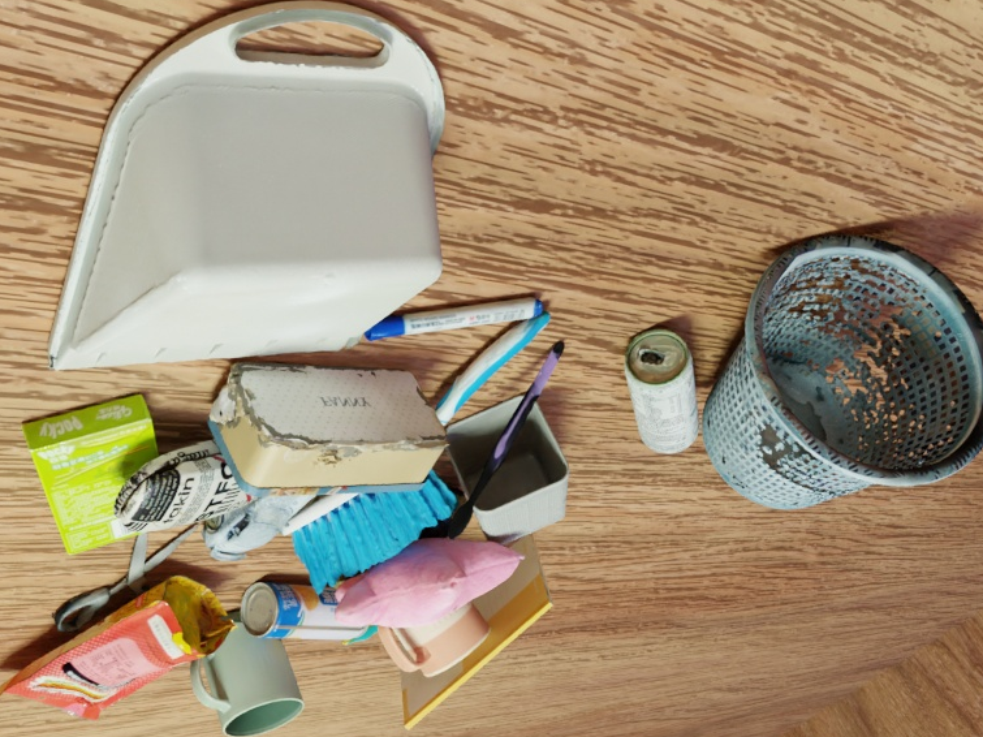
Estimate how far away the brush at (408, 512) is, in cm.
99.6
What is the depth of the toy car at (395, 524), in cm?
114.9
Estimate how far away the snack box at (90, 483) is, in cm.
88.4
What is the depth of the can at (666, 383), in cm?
108.1
